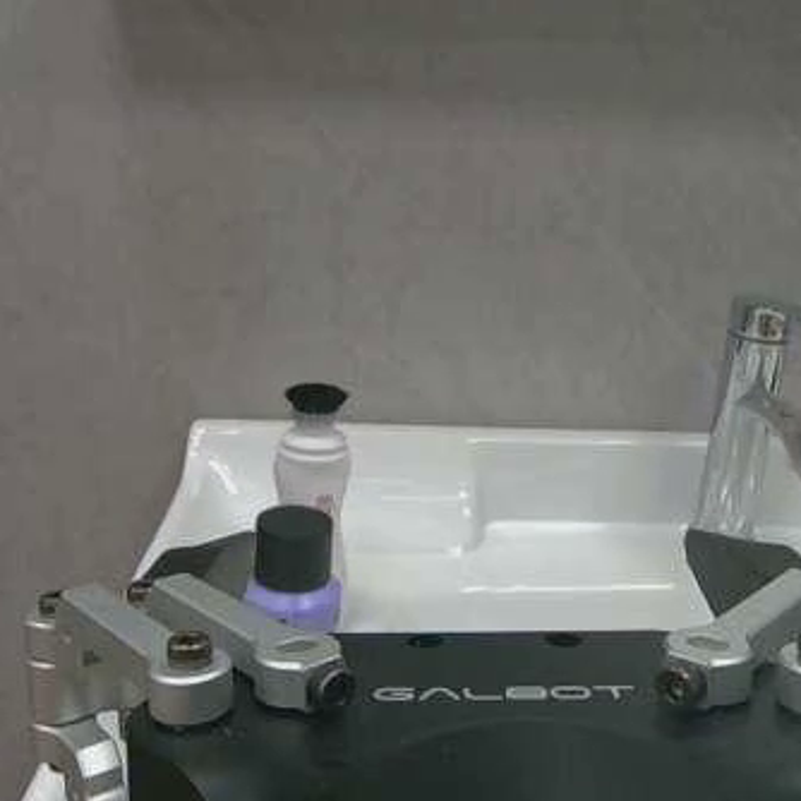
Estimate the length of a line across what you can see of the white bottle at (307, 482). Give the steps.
Real span ≈ 3.8 cm
Endpoints: (276, 482), (346, 482)
Span in pixels = 346 - 276 = 70 px
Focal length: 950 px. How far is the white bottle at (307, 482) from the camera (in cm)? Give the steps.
Depth = focal length × real span / span in pixels = 950 × 3.8 / 70 = 51.6 cm
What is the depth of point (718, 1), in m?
0.68
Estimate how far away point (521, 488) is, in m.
0.71
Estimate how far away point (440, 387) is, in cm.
72.1
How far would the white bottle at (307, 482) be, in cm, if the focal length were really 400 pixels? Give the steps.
Depth = focal length × real span / span in pixels = 400 × 3.8 / 70 = 21.7 cm
